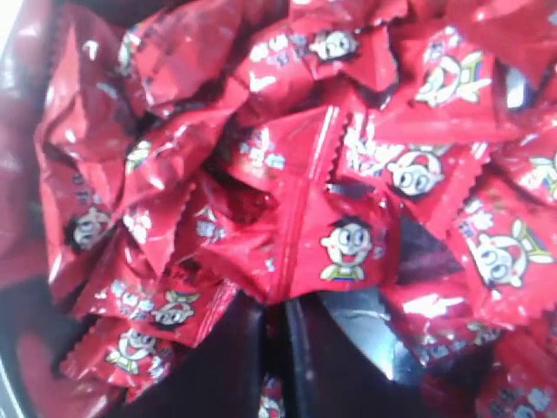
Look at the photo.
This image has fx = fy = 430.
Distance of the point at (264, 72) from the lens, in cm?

10.1

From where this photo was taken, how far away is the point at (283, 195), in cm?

9.8

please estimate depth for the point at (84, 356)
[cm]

12.3

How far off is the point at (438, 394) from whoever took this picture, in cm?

11.7

